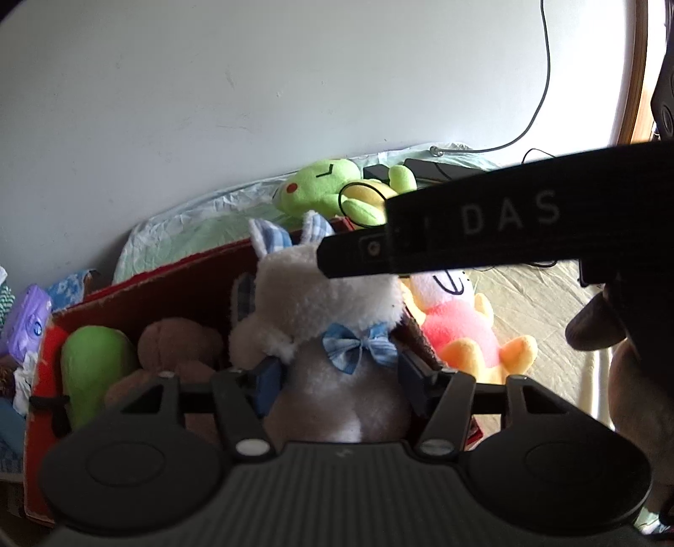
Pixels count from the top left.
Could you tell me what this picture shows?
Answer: A gripper is held in front of a box of plush toys, with more soft toys lying behind it near a pale wall.
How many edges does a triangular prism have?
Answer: A triangular prism has nine edges.
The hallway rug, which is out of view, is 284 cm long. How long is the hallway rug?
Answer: 284 cm
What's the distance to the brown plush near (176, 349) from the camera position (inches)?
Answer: About 7.9 inches.
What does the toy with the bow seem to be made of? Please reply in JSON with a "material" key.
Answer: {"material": "soft, fluffy plush fabric"}
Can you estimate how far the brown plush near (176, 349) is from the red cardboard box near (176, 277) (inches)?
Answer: About 2.4 inches.
